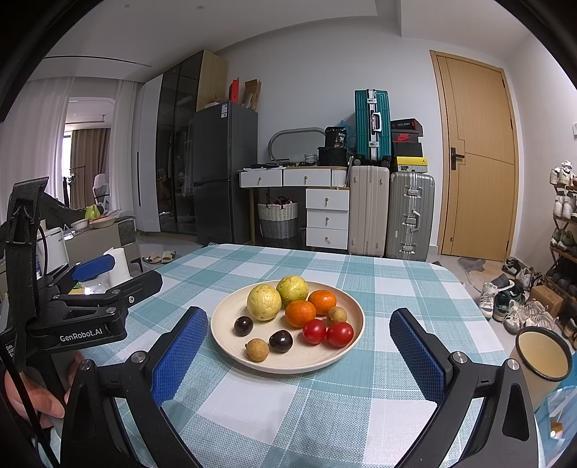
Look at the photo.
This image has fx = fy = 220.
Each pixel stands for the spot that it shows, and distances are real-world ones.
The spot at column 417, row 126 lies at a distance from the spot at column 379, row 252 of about 108.8 cm.
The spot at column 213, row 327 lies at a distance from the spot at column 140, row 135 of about 333.7 cm.
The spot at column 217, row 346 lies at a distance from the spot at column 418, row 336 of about 23.5 cm.
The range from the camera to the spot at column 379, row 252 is 161.0 cm.
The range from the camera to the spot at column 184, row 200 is 224.5 cm.
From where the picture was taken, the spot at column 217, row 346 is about 24.0 cm away.
